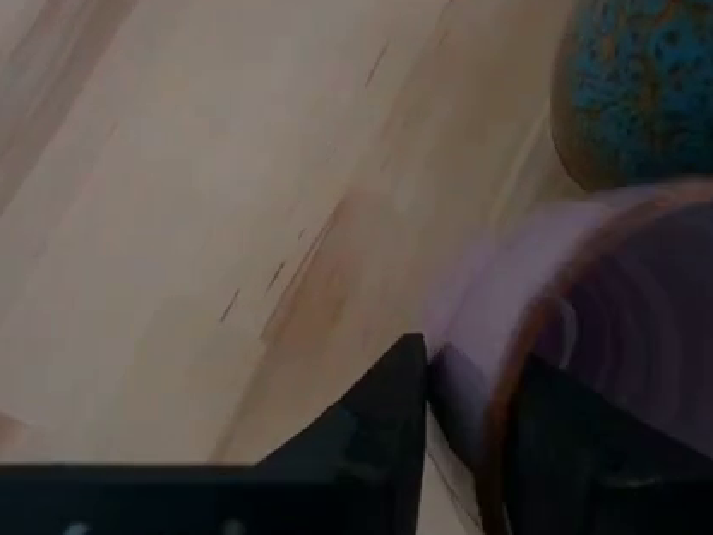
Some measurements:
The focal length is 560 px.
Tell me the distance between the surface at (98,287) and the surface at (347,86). 12.7 centimeters
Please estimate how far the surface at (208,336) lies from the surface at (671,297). 16.8 centimeters
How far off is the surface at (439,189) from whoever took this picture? 23.5 centimeters
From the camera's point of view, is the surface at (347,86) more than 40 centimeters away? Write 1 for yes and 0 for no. 0
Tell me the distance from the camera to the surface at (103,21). 22.9 centimeters
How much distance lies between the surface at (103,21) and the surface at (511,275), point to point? 21.0 centimeters
